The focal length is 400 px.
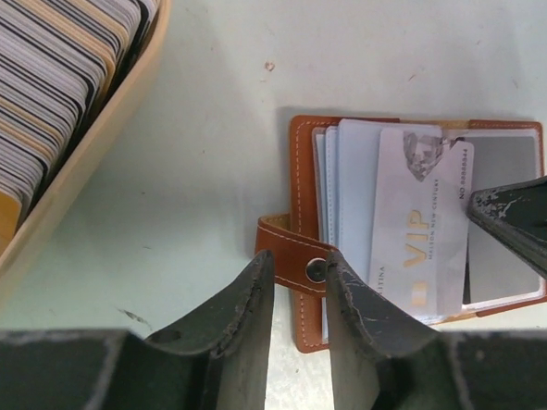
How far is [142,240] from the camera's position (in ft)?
0.517

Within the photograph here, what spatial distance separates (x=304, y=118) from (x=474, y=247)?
110 mm

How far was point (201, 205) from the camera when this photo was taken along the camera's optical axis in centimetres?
16.4

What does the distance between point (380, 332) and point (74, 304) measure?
12.2 cm

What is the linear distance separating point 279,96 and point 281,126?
13 millimetres

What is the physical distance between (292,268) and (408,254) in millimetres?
59

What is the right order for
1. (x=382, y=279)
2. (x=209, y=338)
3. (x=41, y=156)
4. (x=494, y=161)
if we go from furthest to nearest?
(x=494, y=161)
(x=382, y=279)
(x=41, y=156)
(x=209, y=338)

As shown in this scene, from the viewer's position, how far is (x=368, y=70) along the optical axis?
0.610 feet

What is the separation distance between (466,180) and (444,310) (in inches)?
2.54

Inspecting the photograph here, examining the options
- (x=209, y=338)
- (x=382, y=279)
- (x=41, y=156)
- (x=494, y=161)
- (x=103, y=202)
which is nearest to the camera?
(x=209, y=338)

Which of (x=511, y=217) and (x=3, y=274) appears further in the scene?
(x=511, y=217)

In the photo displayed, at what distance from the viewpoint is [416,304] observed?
0.595ft

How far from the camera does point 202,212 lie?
164mm

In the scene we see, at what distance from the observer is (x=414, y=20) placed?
7.61 inches

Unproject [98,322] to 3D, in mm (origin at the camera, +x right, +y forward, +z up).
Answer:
(-65, 153, -44)

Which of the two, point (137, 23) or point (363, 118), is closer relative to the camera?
point (137, 23)

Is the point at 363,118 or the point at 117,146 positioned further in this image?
the point at 363,118

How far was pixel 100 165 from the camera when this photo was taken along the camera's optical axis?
0.502ft

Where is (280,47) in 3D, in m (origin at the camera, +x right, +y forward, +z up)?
(0.004, 0.173, 0.068)

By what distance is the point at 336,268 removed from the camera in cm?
12.0

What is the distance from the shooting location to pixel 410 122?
19.1cm

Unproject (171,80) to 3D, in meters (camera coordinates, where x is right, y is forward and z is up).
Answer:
(-0.040, 0.160, 0.049)

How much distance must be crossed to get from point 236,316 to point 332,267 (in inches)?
1.76
